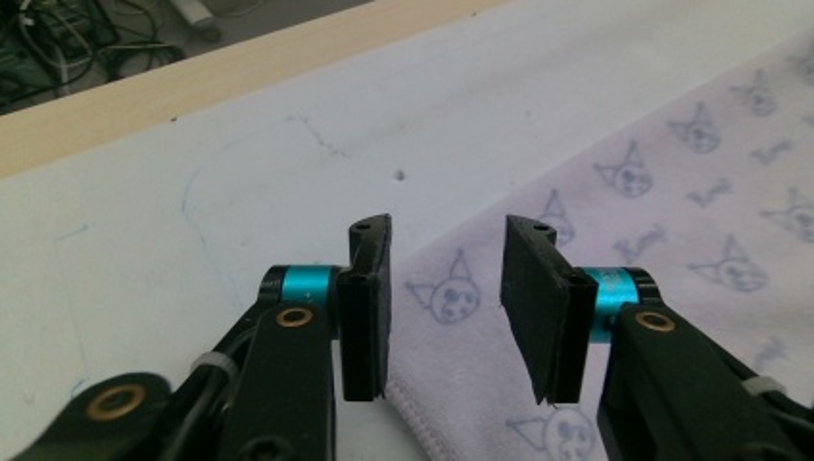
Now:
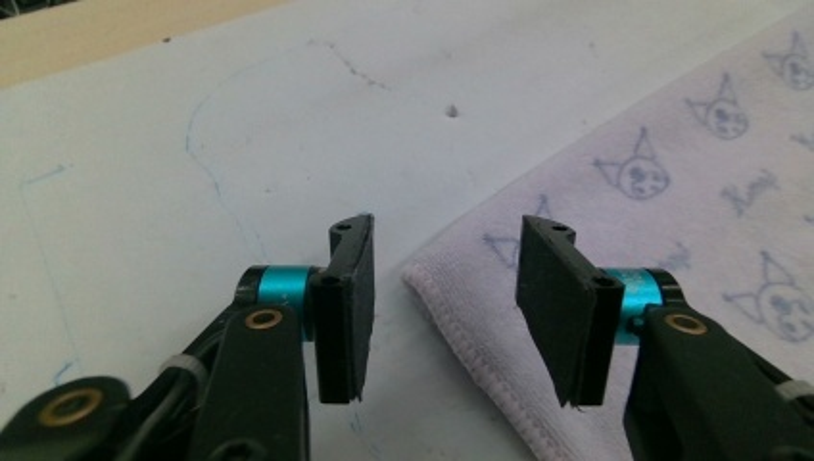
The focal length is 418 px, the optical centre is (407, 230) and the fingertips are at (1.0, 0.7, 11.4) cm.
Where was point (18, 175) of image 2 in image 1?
[52, 233]
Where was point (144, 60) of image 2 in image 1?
[155, 137]
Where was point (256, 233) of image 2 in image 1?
[231, 279]
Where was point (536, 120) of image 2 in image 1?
[471, 181]
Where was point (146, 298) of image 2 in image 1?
[144, 330]
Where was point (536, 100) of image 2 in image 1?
[474, 164]
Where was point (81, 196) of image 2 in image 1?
[99, 250]
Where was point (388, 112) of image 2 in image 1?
[346, 177]
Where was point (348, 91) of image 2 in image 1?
[315, 159]
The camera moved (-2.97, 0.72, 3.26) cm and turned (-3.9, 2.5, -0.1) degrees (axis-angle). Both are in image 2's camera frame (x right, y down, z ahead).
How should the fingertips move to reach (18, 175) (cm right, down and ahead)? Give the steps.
Match in image 1: (52, 233)
Lens distortion: small
Corrected for the turn = (52, 233) rotated by (3.9, -2.5, 0.1) degrees = (19, 203)
Shift in y = 203 − 175 = 28 px
Pixels from centre = 203 − 230 = -27 px
Depth = (focal length × move down − pixels from centre × move ahead) / shift = (418 × 0.72 − (-27) × 3.26) / 28 = (300.96 − (-88.02)) / 28 = 388.98 / 28 = 13.9 cm
Right of the camera ≈ -13.1 cm
Down from the camera ≈ -1.8 cm
Offset = (right, down, depth) − fingertips = (-13.1, -1.8, 13.9) − (1.0, 0.7, 11.4) = (-14.1, -2.5, 2.5) cm
Between the fingers? no
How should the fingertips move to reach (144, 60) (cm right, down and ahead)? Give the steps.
Match in image 1: (155, 137)
Lens distortion: small
Corrected for the turn = (155, 137) rotated by (3.9, -2.5, 0.1) degrees = (125, 103)
Shift in y = 103 − 60 = 43 px
Pixels from centre = 103 − 230 = -127 px
Depth = (focal length × move down − pixels from centre × move ahead) / shift = (418 × 0.72 − (-127) × 3.26) / 43 = (300.96 − (-414.02)) / 43 = 714.98 / 43 = 16.6 cm
Right of the camera = (x − centre x) × depth / focal length = (144 − 407) × 16.6 / 418 = -10.4 cm
Down from the camera = (y − centre y) × depth / focal length = (60 − 230) × 16.6 / 418 = -6.8 cm
Offset = (right, down, depth) − fingertips = (-10.4, -6.8, 16.6) − (1.0, 0.7, 11.4) = (-11.4, -7.5, 5.2) cm
Between the fingers? no
